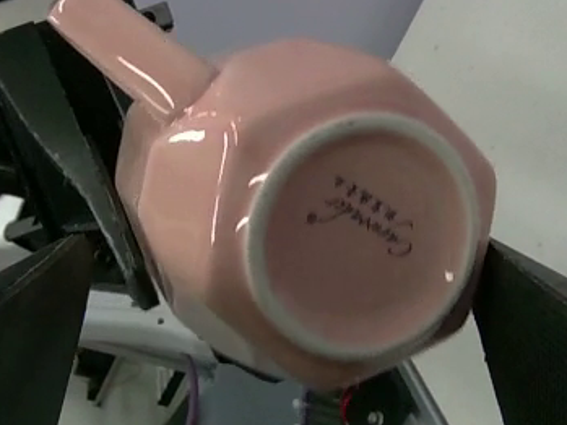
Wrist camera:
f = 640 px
[INFO] more distant: the point at [130, 54] or the point at [265, 141]: point at [130, 54]
[INFO] the point at [60, 65] vs the point at [402, 172] farther: point at [60, 65]
[INFO] distance camera to the point at [46, 343] (inches): 4.8
[INFO] straight-line distance the point at [265, 141] to the point at [41, 297] (inches): 2.0
[INFO] the point at [60, 65] ↔ the point at [402, 172] distance (inches): 6.3
